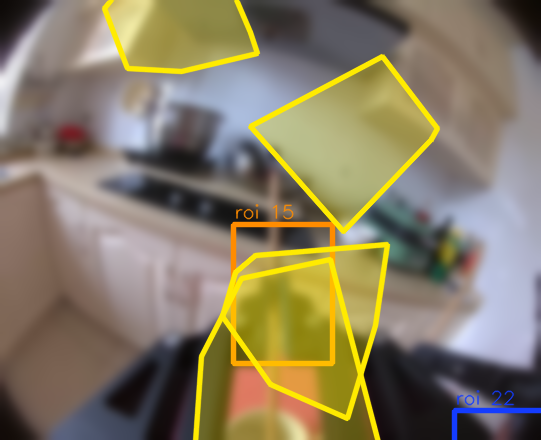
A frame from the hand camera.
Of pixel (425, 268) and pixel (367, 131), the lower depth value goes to pixel (425, 268).
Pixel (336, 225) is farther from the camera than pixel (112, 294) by 30cm.
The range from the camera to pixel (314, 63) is 77cm.
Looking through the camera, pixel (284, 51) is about 74cm away.
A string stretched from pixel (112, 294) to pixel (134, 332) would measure 22cm.
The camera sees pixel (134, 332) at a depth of 68cm.
